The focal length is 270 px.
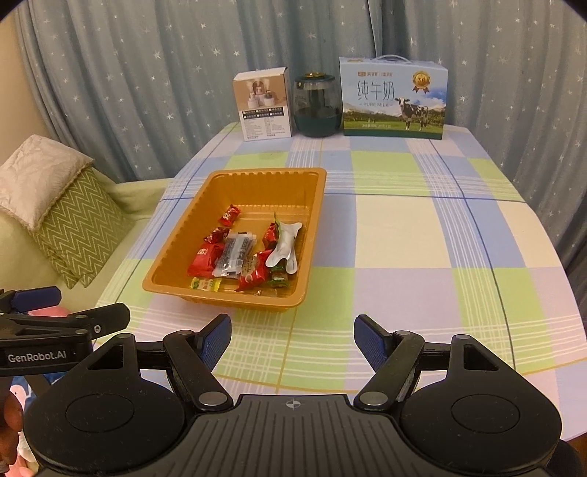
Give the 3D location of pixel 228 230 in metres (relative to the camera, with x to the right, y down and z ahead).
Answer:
(-0.101, -0.037, 0.424)

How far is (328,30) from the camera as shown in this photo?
63.6cm

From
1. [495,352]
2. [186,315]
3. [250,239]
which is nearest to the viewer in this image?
[495,352]

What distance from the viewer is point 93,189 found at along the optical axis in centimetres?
91.5

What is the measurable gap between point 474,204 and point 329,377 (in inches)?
16.33

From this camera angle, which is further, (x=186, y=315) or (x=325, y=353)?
(x=186, y=315)

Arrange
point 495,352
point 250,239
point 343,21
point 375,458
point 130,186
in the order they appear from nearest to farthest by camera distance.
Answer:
point 375,458 → point 495,352 → point 250,239 → point 343,21 → point 130,186

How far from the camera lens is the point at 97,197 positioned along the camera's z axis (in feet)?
3.047

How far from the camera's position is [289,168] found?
0.461 meters

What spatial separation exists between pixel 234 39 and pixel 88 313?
90.5cm

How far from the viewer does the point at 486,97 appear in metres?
0.638

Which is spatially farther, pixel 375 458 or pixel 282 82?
pixel 282 82

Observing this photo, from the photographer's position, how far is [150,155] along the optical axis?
1084 mm

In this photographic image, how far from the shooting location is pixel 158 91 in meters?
0.809

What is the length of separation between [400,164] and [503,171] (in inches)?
26.06

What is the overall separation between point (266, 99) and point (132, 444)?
0.732 metres

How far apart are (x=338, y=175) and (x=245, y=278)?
306 mm

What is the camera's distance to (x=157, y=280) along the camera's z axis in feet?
1.106

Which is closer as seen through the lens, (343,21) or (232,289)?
(232,289)

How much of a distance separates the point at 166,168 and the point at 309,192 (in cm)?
97.2

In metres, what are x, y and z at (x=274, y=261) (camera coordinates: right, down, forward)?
(-0.024, 0.009, 0.368)

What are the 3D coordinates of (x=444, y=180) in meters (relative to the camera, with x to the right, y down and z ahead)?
(0.312, -0.153, 0.493)

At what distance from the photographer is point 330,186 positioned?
519 millimetres
